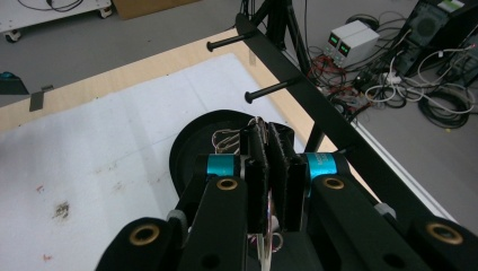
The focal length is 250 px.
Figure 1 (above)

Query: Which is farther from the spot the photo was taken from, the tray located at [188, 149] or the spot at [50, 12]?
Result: the spot at [50, 12]
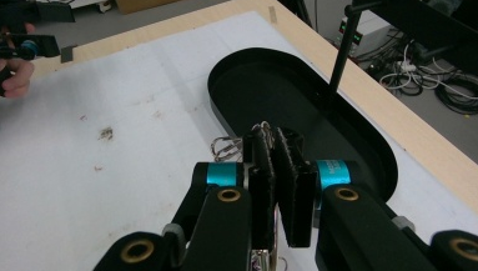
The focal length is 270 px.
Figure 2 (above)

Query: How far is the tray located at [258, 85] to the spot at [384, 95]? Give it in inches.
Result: 8.1 inches
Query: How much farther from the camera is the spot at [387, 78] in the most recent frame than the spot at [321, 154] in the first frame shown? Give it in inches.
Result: 51.2 inches
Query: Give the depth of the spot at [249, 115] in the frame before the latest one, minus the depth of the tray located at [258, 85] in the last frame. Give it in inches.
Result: -2.5 inches
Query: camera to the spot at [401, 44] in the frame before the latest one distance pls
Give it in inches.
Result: 51.5 inches
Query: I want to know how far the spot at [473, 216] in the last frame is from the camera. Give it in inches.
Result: 11.7 inches
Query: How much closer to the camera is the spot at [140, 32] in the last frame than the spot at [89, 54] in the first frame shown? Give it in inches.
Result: 36.1 inches
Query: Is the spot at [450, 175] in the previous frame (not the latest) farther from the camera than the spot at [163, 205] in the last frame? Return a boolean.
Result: true
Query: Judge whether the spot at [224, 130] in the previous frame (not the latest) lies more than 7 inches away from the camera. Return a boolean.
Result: true
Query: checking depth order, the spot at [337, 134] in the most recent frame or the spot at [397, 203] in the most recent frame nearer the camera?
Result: the spot at [397, 203] in the most recent frame
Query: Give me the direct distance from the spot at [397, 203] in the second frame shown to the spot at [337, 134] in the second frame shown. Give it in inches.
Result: 4.4 inches
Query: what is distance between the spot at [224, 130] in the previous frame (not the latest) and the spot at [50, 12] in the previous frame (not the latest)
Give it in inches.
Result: 72.3 inches
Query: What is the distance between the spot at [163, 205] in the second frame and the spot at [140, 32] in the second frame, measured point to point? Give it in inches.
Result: 15.4 inches
